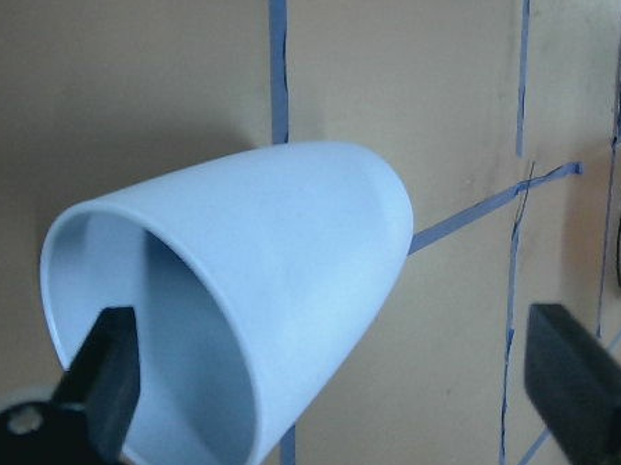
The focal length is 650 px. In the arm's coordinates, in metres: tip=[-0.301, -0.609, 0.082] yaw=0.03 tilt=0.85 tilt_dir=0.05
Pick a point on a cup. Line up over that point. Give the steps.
Cup: at (255, 260)
Going straight down, the gripper lands at: (298, 306)
Offset right in the picture ≈ -0.009 m
Offset up in the picture ≈ 0.013 m
Picture right, in the arm's axes = (cos(yaw), sin(yaw)) = (cos(0.03), sin(0.03)) = (1.000, 0.030)
Picture up, in the arm's axes = (-sin(yaw), cos(yaw)) = (-0.030, 1.000)
Move = offset right × picture right + offset up × picture up = -0.009 × (1.000, 0.030) + 0.013 × (-0.030, 1.000) = (-0.009, 0.013) m
Goal = tip + move = (-0.301, -0.609) + (-0.009, 0.013) = (-0.310, -0.596) m
Distance to move = √((-0.009)² + 0.013²) = 0.016 m
Lined up before moving (within 0.02 m)? 0.016 < 0.02, so yes
